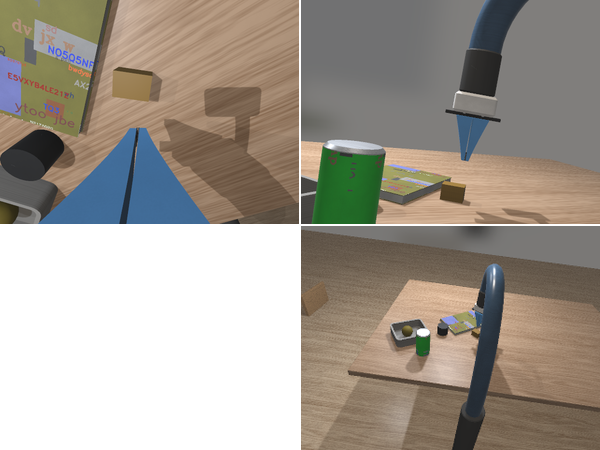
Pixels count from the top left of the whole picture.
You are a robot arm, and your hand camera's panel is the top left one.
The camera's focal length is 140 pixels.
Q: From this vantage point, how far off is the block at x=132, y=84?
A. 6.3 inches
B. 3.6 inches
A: A. 6.3 inches
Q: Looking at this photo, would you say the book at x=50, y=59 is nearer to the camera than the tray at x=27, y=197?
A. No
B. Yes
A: B. Yes
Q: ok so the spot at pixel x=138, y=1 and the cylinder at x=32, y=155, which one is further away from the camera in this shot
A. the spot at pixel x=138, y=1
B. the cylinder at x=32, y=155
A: B. the cylinder at x=32, y=155
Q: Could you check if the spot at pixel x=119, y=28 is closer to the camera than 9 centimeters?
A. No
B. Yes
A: A. No
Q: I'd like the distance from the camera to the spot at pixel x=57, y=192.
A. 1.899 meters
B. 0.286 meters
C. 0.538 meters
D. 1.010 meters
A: B. 0.286 meters
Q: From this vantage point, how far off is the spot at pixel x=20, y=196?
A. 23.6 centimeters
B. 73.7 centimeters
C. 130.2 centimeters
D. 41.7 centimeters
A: A. 23.6 centimeters
